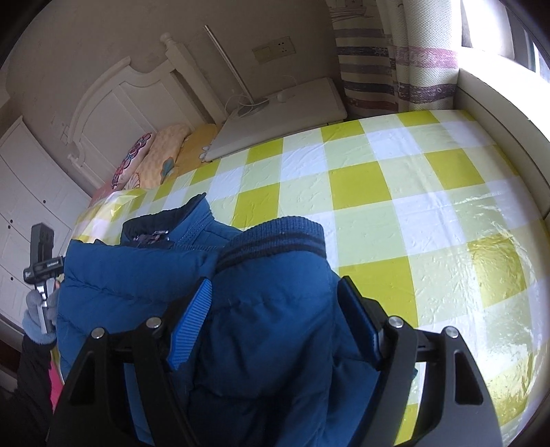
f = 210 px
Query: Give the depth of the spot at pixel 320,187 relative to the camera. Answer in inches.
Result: around 8.5 inches
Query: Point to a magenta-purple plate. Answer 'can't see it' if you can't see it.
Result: can't see it
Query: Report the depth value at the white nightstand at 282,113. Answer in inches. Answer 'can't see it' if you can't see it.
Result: around 27.0 inches
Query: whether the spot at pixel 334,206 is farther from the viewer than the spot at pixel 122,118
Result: nope
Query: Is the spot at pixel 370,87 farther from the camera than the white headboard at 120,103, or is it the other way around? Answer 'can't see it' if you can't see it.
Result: the white headboard at 120,103
